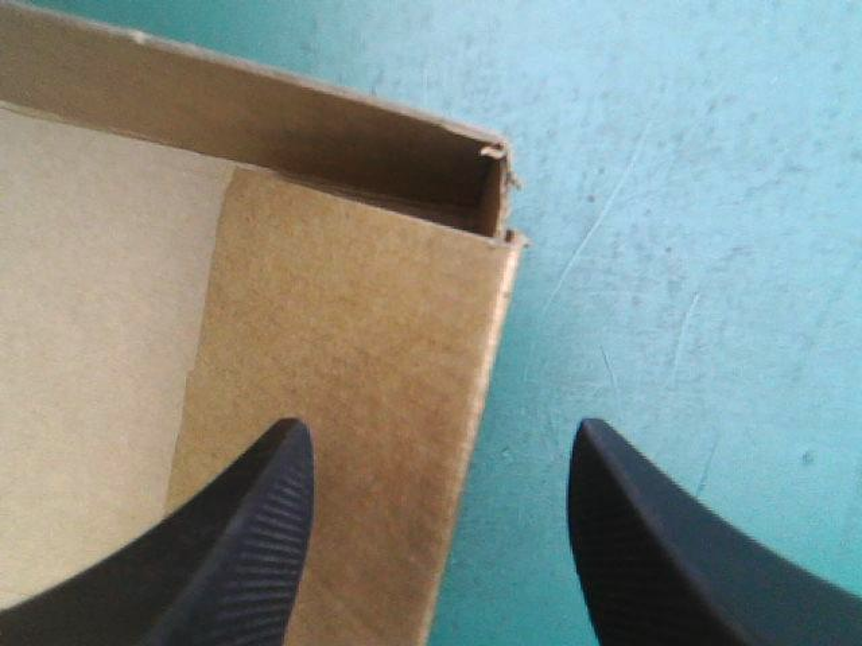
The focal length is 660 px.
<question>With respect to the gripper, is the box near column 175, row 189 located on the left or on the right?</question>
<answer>left</answer>
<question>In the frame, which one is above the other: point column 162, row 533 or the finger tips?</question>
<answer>the finger tips</answer>
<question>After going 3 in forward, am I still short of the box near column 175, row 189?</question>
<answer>yes</answer>
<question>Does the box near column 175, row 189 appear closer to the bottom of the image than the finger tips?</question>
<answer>no</answer>
